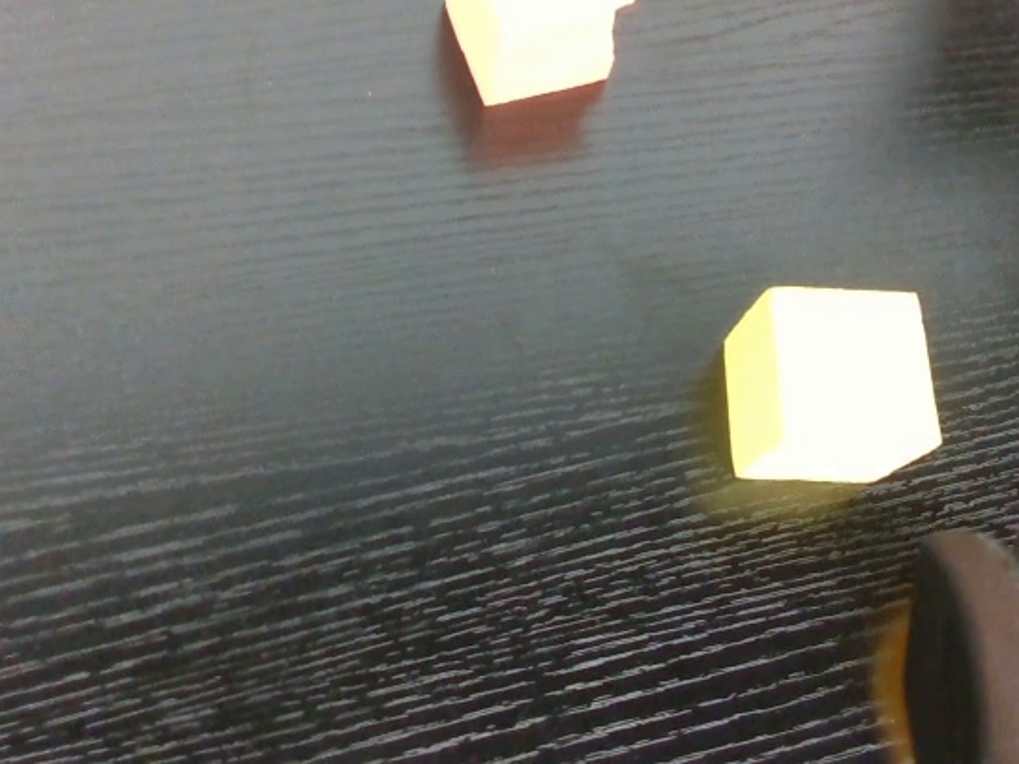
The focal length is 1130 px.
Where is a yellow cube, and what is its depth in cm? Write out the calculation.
Position in the image: (825, 366)
Opposite edges: (727, 384), (931, 384)
Span in the image = 931 - 727 = 204 px
True span ≈ 4.9 cm
Depth = focal length * true span / span in the image = 1130 * 4.9 / 204 = 27.1 cm
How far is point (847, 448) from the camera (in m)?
0.255
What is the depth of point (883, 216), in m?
0.319
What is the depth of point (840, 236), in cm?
31.4
